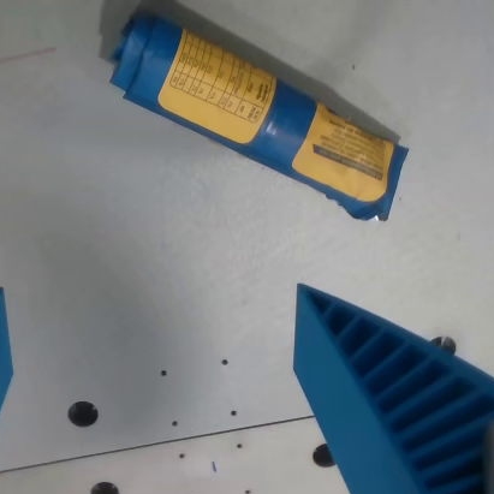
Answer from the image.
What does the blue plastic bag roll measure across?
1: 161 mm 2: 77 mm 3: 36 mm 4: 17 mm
3
